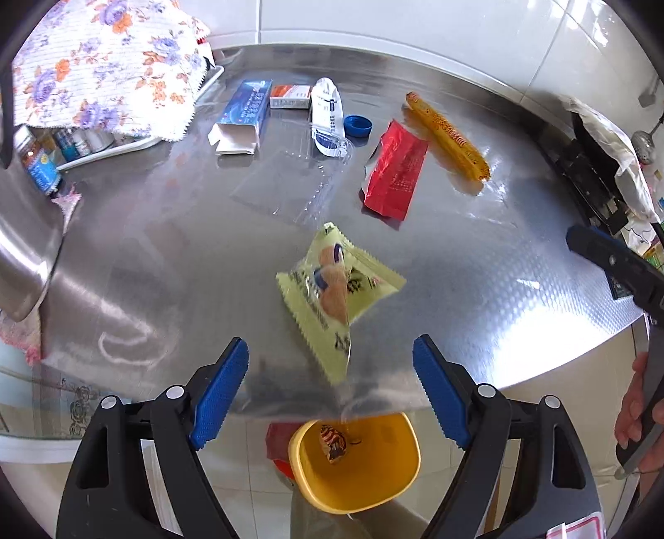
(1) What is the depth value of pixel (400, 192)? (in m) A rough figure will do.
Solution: ~0.21 metres.
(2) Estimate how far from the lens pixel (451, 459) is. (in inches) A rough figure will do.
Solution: ~29 inches.
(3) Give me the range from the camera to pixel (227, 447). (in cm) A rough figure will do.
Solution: ~69 centimetres.
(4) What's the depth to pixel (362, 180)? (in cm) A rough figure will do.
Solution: ~22 centimetres.
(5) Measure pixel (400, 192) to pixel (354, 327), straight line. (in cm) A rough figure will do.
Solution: ~12 centimetres.
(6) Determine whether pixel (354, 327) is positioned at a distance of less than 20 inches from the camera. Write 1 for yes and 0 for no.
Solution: 1
